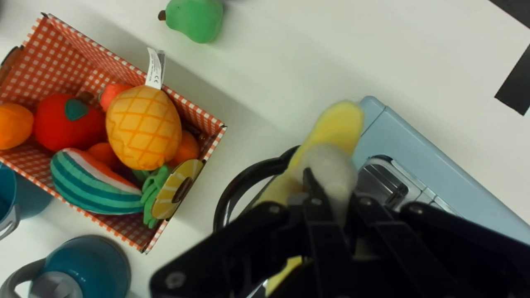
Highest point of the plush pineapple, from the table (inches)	5.1
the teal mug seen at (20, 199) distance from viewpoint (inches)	15.2
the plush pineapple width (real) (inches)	3.1
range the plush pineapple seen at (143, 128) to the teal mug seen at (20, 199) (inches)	8.2
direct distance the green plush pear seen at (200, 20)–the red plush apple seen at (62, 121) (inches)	8.5
